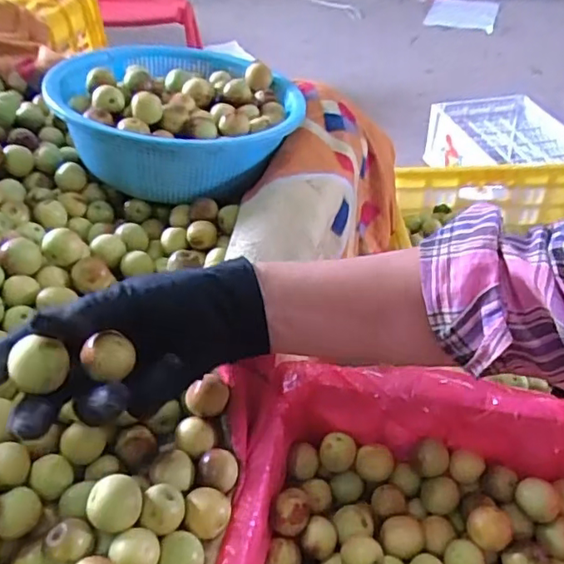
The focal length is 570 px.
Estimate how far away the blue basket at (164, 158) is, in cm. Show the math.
Opposite edges: (44, 100), (306, 101)
Real size ≈ 29.1 cm
Size in pixels = sqrt((306 - 44)^2 + (101 - 100)^2) = 262 px
Distance from the camera = focal length * real size / size in pixels = 570 * 29.1 / 262 = 63.3 cm
